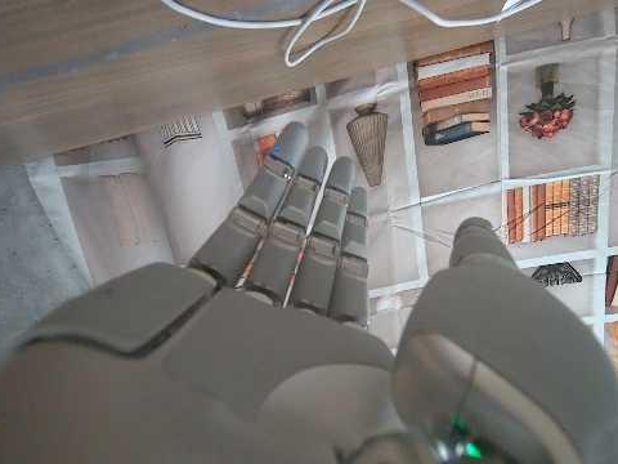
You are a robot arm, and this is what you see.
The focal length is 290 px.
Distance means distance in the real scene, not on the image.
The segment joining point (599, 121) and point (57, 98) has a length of 80.0 cm.
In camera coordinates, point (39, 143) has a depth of 47.6 cm.
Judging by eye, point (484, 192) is 51.9 cm from the camera.
